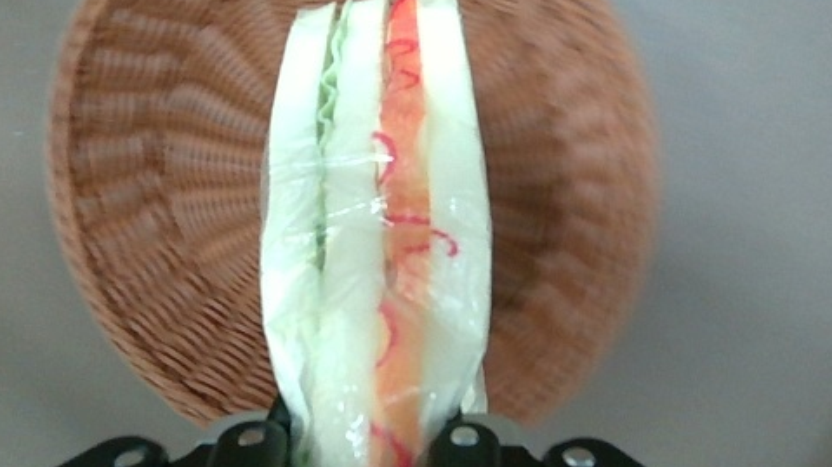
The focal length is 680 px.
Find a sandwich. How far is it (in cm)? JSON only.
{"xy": [376, 264], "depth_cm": 13.4}
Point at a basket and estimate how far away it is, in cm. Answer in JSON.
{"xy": [165, 177], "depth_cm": 37.1}
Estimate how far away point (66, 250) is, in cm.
34.3
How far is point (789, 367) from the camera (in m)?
0.340
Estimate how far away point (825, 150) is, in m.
0.321
